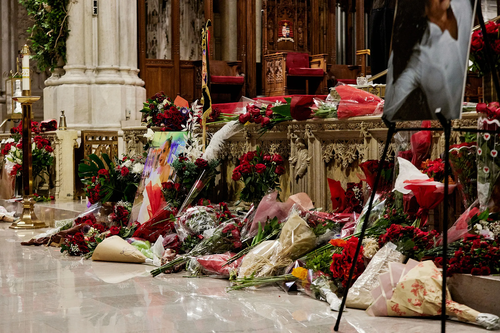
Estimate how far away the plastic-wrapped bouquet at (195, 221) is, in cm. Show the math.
Endpoints: (175, 228), (215, 213)
Actual span ≈ 32.3 cm
Span in the image = sqrt((215 - 175)^2 + (228 - 213)^2) = 43 px
Focal length ≈ 640 px
Distance from the camera = focal length * actual span / span in the image = 640 * 32.3 / 43 = 480.7 cm
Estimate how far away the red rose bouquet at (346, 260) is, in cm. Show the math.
Endpoints: (344, 239), (344, 287)
Actual span ≈ 26.0 cm
Span in the image = 287 - 239 = 48 px
Distance from the camera = focal length * actual span / span in the image = 640 * 26.0 / 48 = 346.7 cm
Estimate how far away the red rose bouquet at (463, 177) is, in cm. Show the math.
Endpoints: (464, 142), (465, 208)
Actual span ≈ 35.4 cm
Span in the image = sqrt((465 - 464)^2 + (208 - 142)^2) = 66 px
Distance from the camera = focal length * actual span / span in the image = 640 * 35.4 / 66 = 343.3 cm
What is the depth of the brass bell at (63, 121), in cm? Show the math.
Endpoints: (62, 110), (62, 130)
Actual span ≈ 26.2 cm
Span in the image = 130 - 110 = 20 px
Distance from the camera = focal length * actual span / span in the image = 640 * 26.2 / 20 = 838.4 cm
